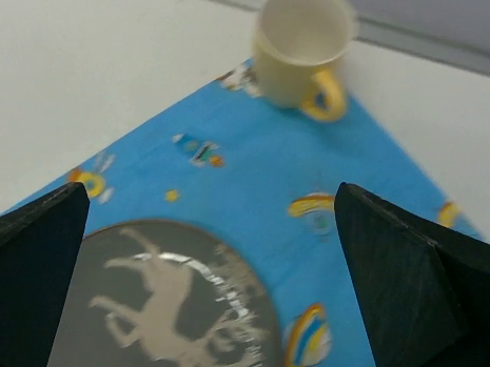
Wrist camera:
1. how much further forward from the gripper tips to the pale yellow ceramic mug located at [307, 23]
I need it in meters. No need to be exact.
It's 0.22 meters.
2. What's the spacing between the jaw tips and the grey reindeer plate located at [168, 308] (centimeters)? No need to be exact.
I estimate 23 centimeters.
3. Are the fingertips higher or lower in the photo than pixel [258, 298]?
In the photo, the fingertips appear higher than pixel [258, 298].
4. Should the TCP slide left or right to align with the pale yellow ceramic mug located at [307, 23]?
For the pale yellow ceramic mug located at [307, 23], it's right.
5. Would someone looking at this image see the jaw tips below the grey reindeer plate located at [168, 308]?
No.
